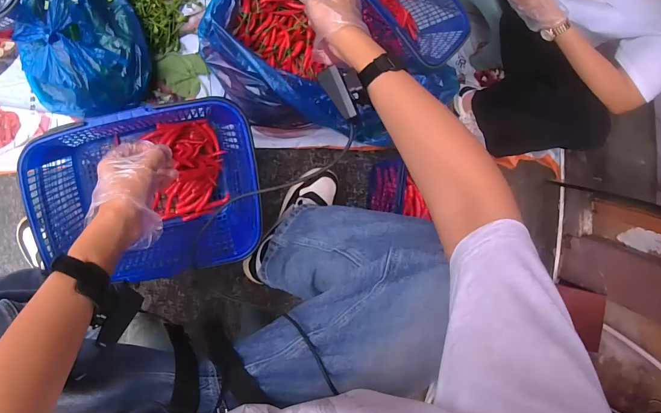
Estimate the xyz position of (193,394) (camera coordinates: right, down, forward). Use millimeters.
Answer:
(-156, 225, 379)

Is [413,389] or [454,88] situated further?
[454,88]

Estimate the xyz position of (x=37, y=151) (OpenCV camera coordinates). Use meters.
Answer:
(-0.402, -0.096, 0.403)

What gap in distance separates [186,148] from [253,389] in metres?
0.379

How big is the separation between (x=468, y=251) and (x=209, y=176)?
1.473ft

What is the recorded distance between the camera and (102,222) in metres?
0.320

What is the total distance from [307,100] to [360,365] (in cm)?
44.7

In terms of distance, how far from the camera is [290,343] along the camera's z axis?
440 mm

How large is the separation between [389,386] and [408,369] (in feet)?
0.103

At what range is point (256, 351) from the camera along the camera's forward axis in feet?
1.467

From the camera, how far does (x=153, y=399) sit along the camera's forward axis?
0.341 meters

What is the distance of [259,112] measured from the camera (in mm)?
677

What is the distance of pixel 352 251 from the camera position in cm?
50.0

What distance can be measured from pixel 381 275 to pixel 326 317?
9.8 cm

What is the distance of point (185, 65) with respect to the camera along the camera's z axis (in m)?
0.647

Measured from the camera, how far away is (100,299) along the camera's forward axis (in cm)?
29.4

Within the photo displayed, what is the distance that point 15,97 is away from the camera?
49.7 centimetres

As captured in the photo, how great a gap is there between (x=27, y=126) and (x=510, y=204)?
761mm

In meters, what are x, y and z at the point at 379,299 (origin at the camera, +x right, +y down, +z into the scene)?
(0.061, 0.108, 0.430)
